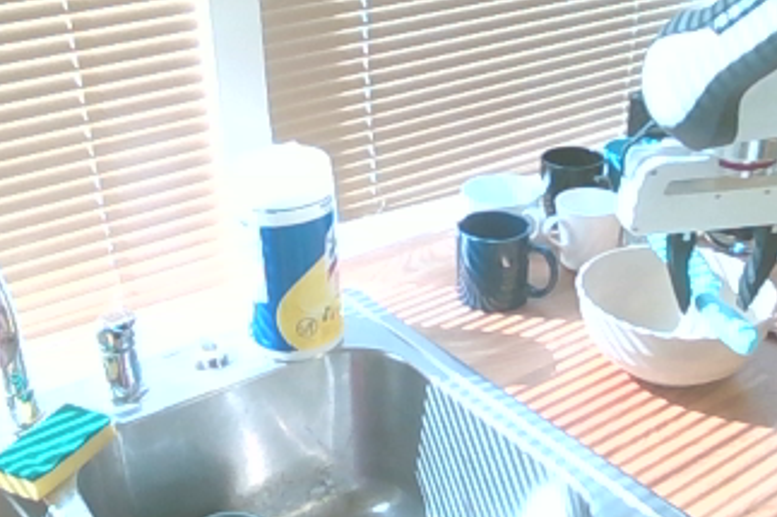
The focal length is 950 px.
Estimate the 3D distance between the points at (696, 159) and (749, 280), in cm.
16.1
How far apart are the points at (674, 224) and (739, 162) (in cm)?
8.1
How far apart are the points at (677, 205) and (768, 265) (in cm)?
12.2
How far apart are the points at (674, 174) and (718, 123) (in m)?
0.167
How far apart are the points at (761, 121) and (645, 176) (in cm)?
15.9
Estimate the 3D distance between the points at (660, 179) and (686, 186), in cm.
2.7
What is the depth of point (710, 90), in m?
0.627
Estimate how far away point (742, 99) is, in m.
0.629
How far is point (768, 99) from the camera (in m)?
0.644
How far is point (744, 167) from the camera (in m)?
0.796
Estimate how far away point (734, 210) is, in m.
0.828
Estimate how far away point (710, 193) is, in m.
0.819
